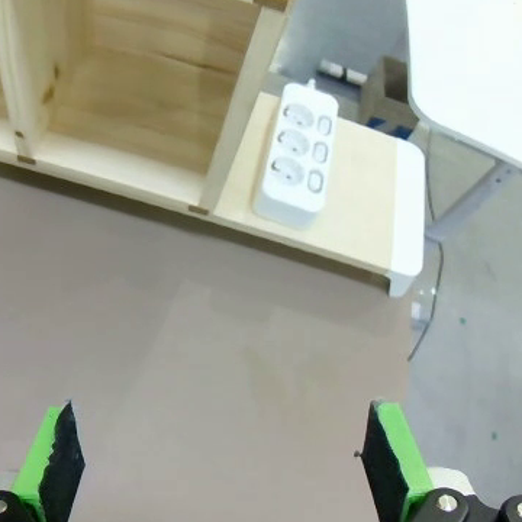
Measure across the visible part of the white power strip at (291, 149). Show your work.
Physical size ~ 7.0 cm
Edge pixels: (270, 144), (331, 160)
Size in the image = sqrt((331 - 270)**2 + (160 - 144)**2) = 63 px
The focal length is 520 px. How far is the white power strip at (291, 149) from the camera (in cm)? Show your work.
Distance = focal length * physical size / size in the image = 520 * 7.0 / 63 = 57.8 cm
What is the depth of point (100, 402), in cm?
50.3
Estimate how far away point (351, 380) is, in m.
0.560
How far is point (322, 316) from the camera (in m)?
0.583
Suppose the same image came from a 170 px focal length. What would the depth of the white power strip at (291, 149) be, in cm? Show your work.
Distance = focal length * physical size / size in the image = 170 * 7.0 / 63 = 18.9 cm
